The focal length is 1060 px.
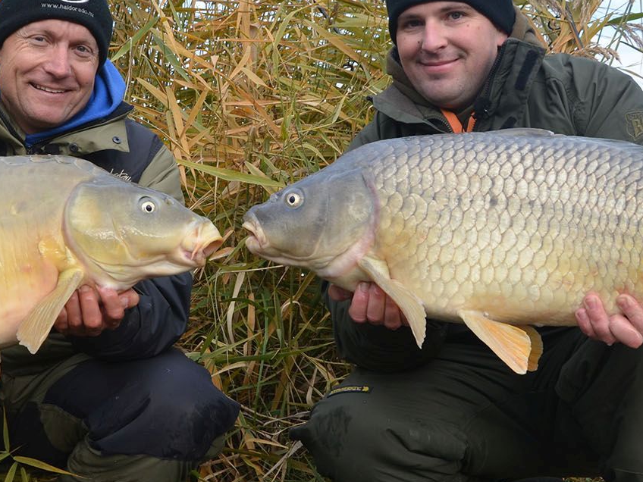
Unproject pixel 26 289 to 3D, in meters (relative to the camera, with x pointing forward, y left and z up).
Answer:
(1.62, 0.46, -0.08)

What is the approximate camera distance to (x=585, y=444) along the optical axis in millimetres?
1957

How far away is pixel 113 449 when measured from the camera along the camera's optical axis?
1.91m

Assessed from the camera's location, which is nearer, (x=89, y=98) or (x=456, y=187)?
(x=456, y=187)

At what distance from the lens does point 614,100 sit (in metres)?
2.16

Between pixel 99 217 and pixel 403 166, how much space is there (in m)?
0.48

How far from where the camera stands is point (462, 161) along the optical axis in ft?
5.50

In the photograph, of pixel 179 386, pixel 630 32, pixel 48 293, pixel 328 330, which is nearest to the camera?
pixel 48 293

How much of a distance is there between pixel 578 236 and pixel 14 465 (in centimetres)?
115

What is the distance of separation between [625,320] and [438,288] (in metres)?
0.29

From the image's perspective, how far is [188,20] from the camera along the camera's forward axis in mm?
2792

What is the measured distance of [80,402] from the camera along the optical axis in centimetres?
198

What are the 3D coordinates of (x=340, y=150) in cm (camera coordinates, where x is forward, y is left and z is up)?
(254, -4, 22)

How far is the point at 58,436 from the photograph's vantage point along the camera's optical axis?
79.6 inches

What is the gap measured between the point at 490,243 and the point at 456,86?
1.93 feet

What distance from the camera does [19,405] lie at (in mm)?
2026

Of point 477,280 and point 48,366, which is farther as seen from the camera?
point 48,366

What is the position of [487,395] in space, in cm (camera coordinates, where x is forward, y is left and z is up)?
(205, -31, -30)

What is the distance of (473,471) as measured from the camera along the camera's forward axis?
81.0 inches

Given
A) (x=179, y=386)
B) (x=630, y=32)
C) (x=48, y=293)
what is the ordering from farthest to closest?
(x=630, y=32)
(x=179, y=386)
(x=48, y=293)

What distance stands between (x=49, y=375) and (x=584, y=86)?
3.95ft

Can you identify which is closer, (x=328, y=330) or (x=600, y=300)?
(x=600, y=300)

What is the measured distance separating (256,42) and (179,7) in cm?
32
